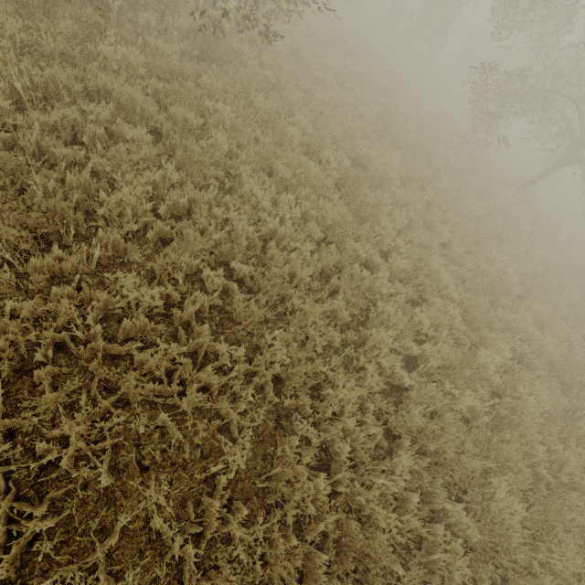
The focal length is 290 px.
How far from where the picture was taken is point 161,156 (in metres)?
4.67

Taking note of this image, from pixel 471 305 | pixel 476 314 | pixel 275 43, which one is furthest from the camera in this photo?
pixel 275 43

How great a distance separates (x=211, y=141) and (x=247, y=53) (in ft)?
18.1

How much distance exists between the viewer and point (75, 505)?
96.0 inches

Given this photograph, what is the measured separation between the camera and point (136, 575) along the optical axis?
2.39 metres

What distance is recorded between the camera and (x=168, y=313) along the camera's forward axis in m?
3.63

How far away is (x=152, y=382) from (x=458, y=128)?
17.9 meters

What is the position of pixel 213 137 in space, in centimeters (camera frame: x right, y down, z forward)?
(-144, -281, 531)

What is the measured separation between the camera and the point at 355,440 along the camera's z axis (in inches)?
143

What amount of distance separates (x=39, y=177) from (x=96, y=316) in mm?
1876

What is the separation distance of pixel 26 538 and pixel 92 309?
2005mm

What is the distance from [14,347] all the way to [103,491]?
1.48m

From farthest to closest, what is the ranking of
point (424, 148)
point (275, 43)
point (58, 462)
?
point (424, 148)
point (275, 43)
point (58, 462)

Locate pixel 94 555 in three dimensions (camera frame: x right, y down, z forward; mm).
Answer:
(-1506, 2000, 2227)

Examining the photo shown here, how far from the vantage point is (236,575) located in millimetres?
2668

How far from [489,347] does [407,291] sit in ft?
7.00

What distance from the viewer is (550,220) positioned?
14.0m

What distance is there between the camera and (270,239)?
5113 millimetres

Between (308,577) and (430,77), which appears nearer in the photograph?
(308,577)

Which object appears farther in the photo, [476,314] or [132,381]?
[476,314]

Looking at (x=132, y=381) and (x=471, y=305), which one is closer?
(x=132, y=381)

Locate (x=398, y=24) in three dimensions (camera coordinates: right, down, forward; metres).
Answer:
(8.88, -22.56, 24.59)

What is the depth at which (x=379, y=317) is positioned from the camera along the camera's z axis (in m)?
4.98
